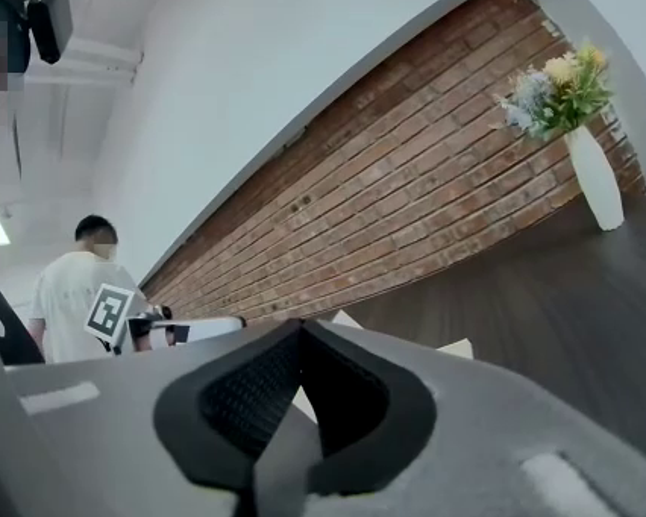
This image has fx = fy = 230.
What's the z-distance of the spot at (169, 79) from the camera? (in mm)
Roughly 854mm

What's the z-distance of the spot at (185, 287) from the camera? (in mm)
Roughly 1559mm

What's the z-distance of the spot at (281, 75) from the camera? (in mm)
Roughly 596mm

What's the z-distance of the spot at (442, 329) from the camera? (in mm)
Roughly 454mm

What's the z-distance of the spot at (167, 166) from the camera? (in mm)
Roughly 1037mm

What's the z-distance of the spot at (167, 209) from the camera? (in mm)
Roughly 1144mm

